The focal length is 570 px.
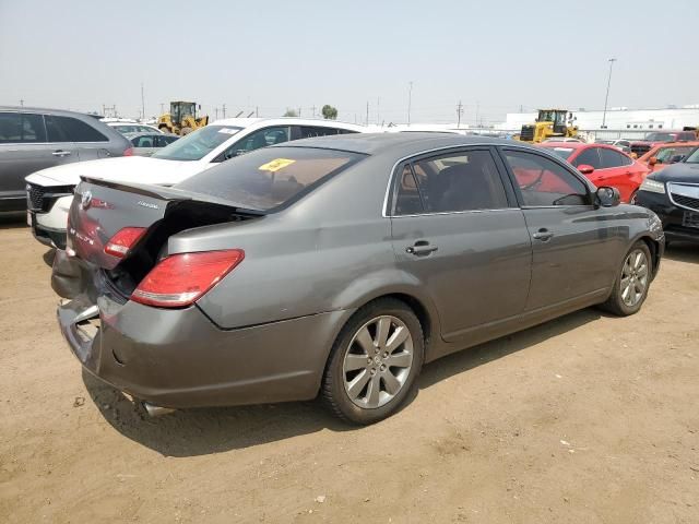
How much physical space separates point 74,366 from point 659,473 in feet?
11.2

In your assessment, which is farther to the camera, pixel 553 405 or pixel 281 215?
pixel 553 405

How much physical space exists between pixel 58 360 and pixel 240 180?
1742mm

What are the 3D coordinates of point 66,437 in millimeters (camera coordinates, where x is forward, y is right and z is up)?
(2908, -1441, -892)

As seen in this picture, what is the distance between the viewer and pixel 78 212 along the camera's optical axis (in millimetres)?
3182

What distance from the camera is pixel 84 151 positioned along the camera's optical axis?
27.4 feet

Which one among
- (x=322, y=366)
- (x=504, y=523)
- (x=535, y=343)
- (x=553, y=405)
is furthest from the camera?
(x=535, y=343)

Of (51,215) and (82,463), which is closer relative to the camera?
(82,463)

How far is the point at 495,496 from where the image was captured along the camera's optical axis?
100 inches

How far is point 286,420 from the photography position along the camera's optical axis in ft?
10.2

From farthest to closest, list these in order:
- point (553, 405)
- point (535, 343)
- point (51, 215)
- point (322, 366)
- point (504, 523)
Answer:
point (51, 215) > point (535, 343) > point (553, 405) > point (322, 366) > point (504, 523)

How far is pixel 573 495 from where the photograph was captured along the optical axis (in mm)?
2564

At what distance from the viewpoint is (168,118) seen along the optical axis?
32.2 metres

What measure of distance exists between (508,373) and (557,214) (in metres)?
1.19

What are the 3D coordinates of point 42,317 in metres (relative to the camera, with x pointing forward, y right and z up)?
(4.58, -2.46, -0.44)

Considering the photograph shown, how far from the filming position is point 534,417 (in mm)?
3242

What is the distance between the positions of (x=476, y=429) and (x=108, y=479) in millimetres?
1853

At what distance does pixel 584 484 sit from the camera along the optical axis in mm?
2643

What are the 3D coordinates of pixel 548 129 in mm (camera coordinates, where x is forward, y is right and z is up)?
(29016, 10115, 6734)

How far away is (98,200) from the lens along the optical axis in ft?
9.77

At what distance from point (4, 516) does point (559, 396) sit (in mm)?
2941

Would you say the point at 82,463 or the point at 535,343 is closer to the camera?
the point at 82,463

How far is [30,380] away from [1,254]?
3.85 meters
